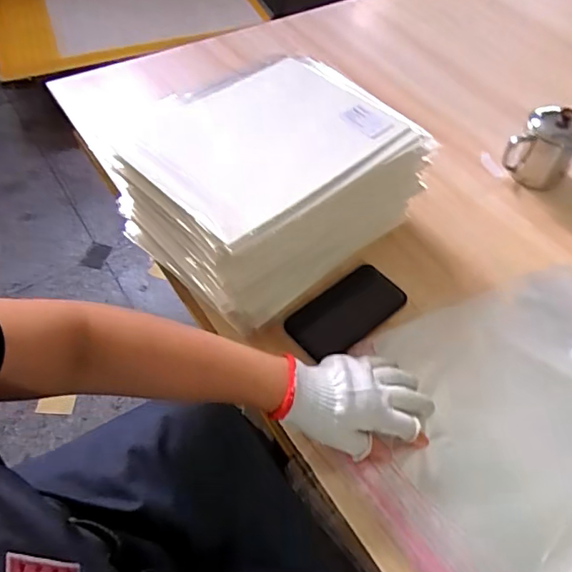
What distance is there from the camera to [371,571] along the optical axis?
0.483 meters

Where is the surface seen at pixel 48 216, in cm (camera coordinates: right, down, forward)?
(-80.0, -23.5, 176.2)

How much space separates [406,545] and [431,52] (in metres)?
1.017

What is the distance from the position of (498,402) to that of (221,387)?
310mm

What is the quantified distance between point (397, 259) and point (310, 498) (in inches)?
12.71

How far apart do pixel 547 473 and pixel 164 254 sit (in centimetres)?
49.1

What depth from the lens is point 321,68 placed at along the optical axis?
708 millimetres

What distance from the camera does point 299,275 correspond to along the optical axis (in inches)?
23.83

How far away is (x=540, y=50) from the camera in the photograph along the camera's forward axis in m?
1.117

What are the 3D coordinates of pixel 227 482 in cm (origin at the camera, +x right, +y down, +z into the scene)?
(-7.1, 24.2, 64.0)

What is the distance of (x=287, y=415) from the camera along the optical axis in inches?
18.84

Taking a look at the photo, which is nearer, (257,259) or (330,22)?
(257,259)

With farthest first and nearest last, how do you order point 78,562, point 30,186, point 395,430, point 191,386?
point 30,186, point 395,430, point 191,386, point 78,562

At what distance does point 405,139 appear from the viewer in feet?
2.017

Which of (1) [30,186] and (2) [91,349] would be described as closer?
(2) [91,349]

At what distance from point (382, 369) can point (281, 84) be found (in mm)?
372

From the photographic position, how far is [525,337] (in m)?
0.619

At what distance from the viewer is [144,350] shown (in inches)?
17.41

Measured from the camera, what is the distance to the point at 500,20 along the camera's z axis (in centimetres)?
113.0

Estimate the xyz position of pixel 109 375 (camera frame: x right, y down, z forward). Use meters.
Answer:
(-0.148, 0.075, 0.437)

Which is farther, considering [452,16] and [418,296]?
[452,16]

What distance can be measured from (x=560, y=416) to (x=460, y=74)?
83.4 cm

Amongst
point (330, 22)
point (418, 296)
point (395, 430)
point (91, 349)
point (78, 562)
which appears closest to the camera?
point (78, 562)
